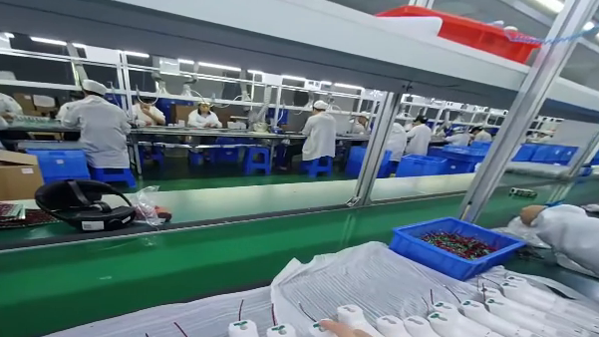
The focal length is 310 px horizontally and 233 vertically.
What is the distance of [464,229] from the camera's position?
0.76 meters

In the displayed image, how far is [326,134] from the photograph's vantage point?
4.74 m

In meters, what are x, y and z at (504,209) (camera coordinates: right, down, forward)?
(1.012, 0.281, 1.633)

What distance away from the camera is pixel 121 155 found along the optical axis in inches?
128.57

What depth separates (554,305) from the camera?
0.50 metres

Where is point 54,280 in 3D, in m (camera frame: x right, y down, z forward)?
(-0.385, 0.224, 0.421)

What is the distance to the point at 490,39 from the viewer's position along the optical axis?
27.64 inches

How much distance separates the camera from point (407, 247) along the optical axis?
0.62 m

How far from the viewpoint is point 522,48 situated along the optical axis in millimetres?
746

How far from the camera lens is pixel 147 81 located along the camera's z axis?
4.00 meters

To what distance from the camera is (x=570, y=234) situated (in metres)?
0.64

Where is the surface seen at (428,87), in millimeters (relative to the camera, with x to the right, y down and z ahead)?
(336, -268, 979)
